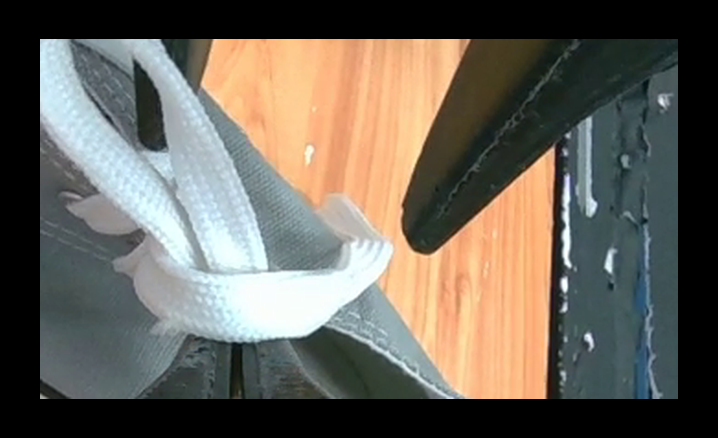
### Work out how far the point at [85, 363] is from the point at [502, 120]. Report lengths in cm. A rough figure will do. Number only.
10

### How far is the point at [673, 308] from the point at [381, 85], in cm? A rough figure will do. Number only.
21

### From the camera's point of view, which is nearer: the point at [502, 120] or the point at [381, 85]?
point at [502, 120]

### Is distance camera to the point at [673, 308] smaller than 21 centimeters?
no

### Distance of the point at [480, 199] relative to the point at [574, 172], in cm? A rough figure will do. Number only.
26

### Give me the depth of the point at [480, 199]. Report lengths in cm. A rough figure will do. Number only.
12

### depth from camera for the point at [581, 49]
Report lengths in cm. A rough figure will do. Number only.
10

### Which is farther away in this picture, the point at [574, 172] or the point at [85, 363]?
point at [574, 172]

